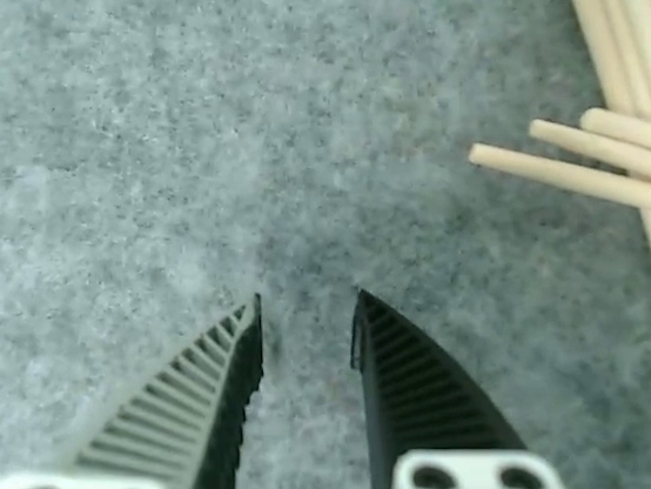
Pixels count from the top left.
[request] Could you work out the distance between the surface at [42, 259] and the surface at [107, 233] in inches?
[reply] 0.8 inches
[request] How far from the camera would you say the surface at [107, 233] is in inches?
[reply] 5.7 inches
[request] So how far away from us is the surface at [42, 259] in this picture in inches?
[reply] 5.8 inches
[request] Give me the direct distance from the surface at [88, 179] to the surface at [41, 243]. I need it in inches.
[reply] 0.9 inches
